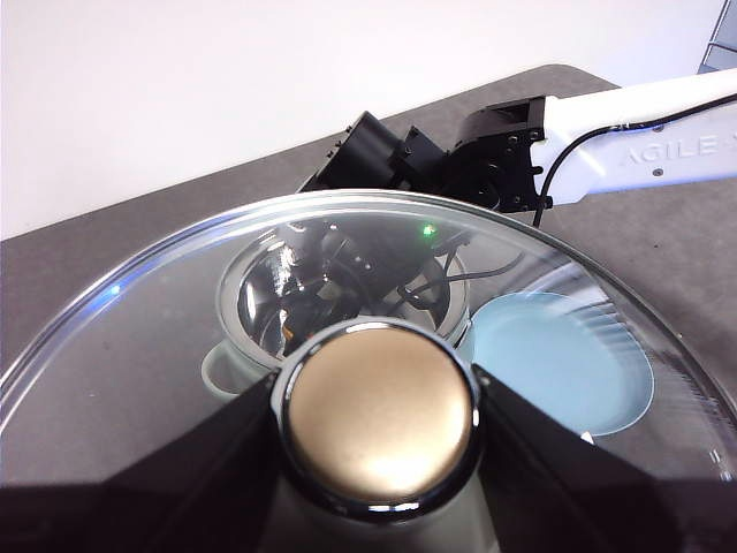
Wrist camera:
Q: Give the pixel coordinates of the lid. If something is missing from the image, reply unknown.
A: (173, 333)
